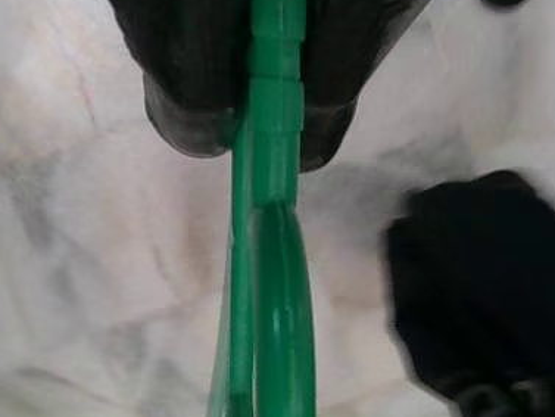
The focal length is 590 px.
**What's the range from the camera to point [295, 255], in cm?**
6.3 centimeters

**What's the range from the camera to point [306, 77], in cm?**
7.3 centimeters

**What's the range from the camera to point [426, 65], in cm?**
72.0 centimeters

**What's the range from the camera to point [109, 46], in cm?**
67.2 centimeters

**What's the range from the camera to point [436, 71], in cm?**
72.4 centimeters

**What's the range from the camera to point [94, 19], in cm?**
65.9 centimeters

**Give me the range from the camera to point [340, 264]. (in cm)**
82.2 centimeters

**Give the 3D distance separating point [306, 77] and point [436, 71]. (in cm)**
69.5 centimeters

